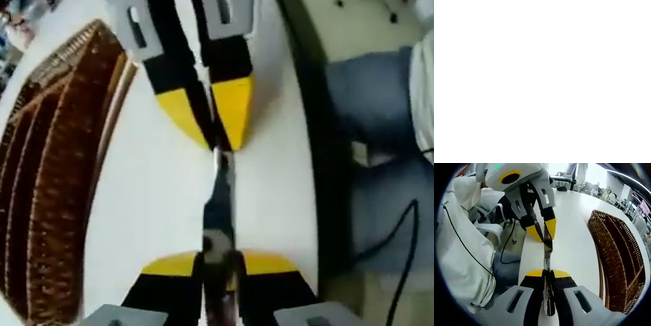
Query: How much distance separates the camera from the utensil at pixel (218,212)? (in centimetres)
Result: 13.7
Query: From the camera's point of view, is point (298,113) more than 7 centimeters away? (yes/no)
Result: Yes
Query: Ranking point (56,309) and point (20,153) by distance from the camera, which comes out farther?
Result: point (20,153)
